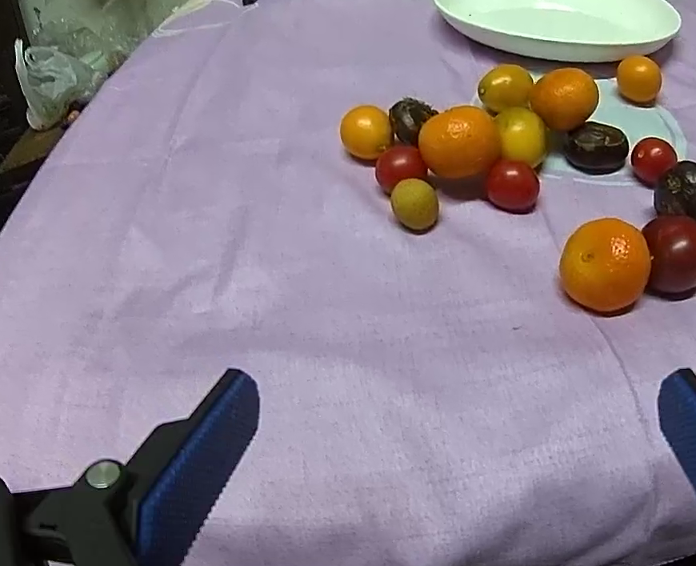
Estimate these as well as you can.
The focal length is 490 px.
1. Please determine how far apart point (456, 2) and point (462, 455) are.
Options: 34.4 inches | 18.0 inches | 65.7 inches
18.0 inches
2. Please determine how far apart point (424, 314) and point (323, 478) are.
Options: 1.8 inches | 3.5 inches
3.5 inches
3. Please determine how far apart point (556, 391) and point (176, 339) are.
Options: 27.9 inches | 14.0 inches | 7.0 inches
7.0 inches
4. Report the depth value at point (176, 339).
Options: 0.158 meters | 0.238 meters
0.238 meters
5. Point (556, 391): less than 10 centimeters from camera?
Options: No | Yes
No
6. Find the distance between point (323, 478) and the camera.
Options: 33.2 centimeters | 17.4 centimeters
17.4 centimeters
